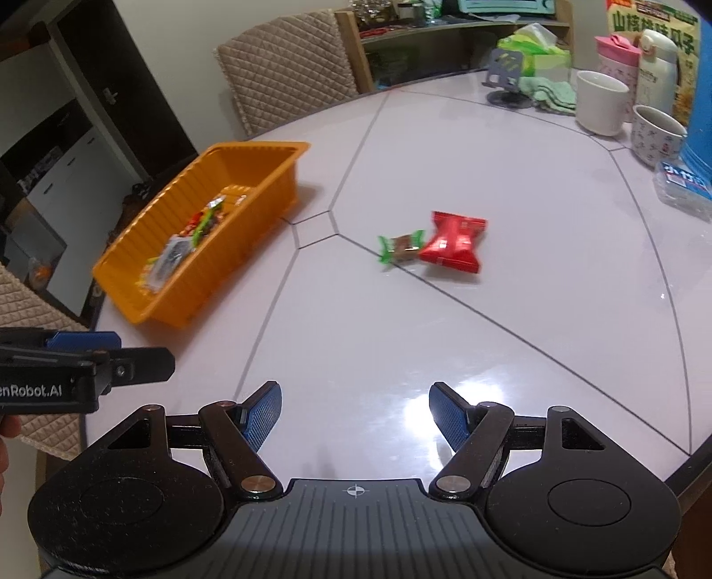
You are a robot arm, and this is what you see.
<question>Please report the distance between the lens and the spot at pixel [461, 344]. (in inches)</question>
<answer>9.5 in</answer>
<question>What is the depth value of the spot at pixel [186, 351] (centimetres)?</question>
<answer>31.2 cm</answer>
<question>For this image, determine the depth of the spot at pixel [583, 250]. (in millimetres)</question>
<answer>255 mm</answer>
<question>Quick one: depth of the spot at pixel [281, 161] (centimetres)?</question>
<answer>38.0 cm</answer>
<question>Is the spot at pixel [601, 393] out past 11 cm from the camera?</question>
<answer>Yes</answer>
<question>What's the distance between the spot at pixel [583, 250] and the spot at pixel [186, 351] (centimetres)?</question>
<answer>40.3 cm</answer>
